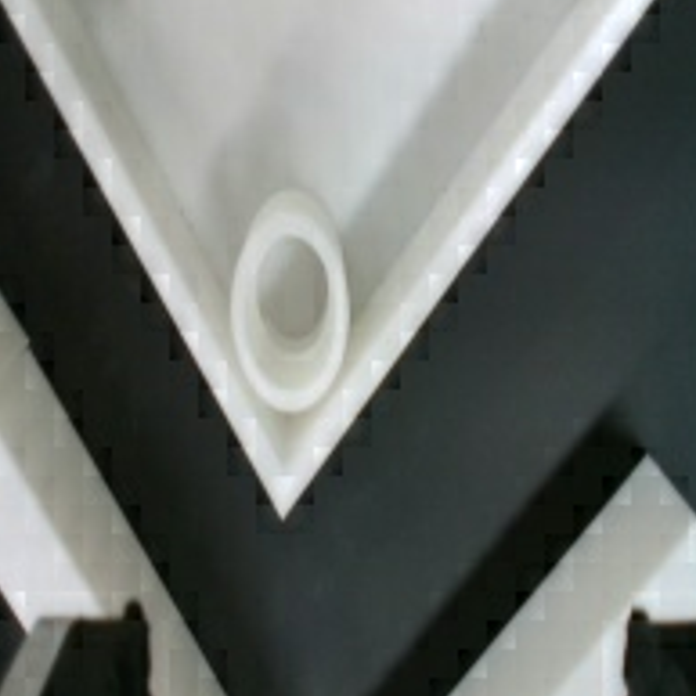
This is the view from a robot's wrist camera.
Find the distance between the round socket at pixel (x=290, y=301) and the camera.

19.9 cm

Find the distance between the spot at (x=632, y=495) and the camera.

21.0 cm

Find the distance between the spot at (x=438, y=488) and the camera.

21.2 cm

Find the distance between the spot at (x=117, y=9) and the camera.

18.8 cm

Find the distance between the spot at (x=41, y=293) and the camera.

19.6 cm

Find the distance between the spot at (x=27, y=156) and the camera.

18.9 cm

